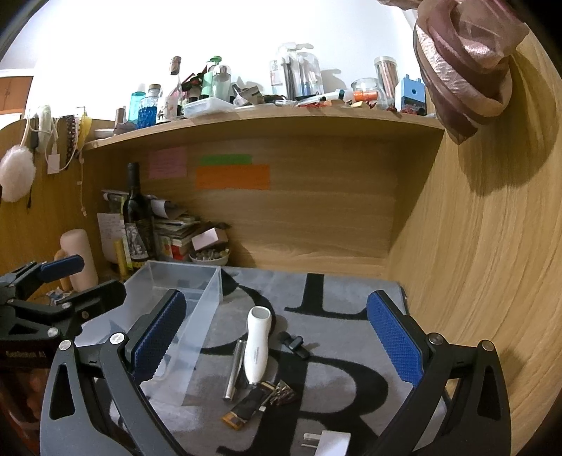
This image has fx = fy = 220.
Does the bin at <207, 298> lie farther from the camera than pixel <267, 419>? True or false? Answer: True.
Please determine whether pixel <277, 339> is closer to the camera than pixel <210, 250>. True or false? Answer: True.
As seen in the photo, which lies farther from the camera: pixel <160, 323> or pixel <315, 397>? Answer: Pixel <315, 397>.
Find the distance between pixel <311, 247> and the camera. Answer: Roughly 55.5cm.
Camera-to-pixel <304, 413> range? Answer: Roughly 18.8cm.
